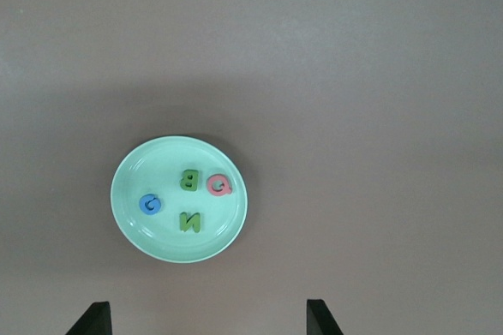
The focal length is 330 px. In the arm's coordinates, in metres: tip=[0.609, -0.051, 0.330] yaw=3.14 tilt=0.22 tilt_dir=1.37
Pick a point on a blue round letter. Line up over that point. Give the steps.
Blue round letter: at (151, 205)
Going straight down, the gripper lands at: (230, 152)
Offset right in the image ≈ -0.121 m
Offset up in the image ≈ -0.079 m
Image right, in the arm's axes = (cos(yaw), sin(yaw)) = (cos(3.14), sin(3.14)) = (-1.000, 0.002)
Image up, in the arm's axes = (-sin(yaw), cos(yaw)) = (-0.002, -1.000)
Move = offset right × image right + offset up × image up = -0.121 × (-1.000, 0.002) + (-0.079) × (-0.002, -1.000) = (0.121, 0.079) m
New position = tip + move = (0.609, -0.051) + (0.121, 0.079) = (0.730, 0.028) m
Length of the move = √(0.121² + 0.079²) = 0.145 m
Lined up before the move (within 0.02 m)? 0.145 ≥ 0.02, so no
